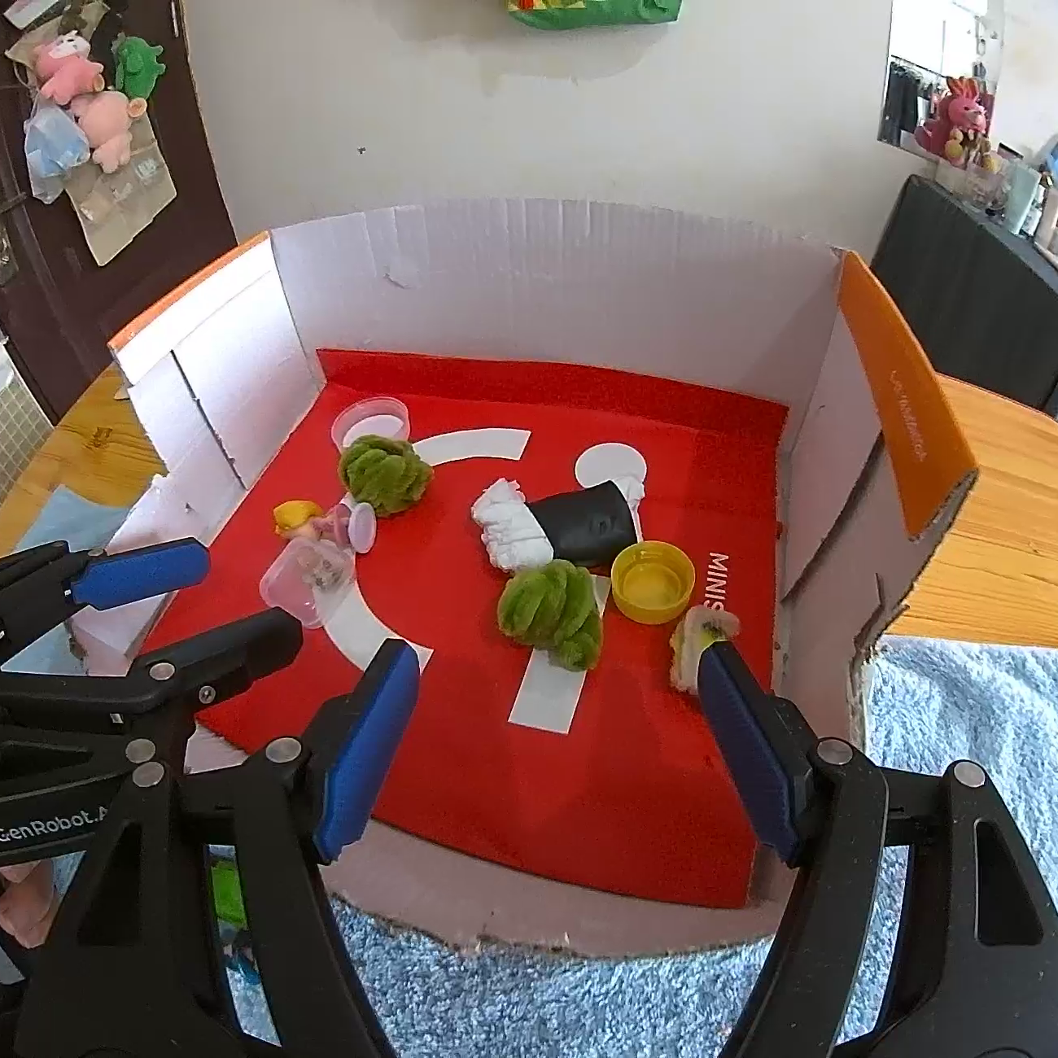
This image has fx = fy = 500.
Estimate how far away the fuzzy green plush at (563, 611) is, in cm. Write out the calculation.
Real size: about 3.5 cm
Endpoints: (508, 582), (602, 632)
Apparent size = sqrt((602 - 508)^2 + (632 - 582)^2) = 106 px
Depth = focal length * real size / apparent size = 500 * 3.5 / 106 = 16.5 cm
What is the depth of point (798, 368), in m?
0.191
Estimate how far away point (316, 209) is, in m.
1.098
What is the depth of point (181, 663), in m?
0.092
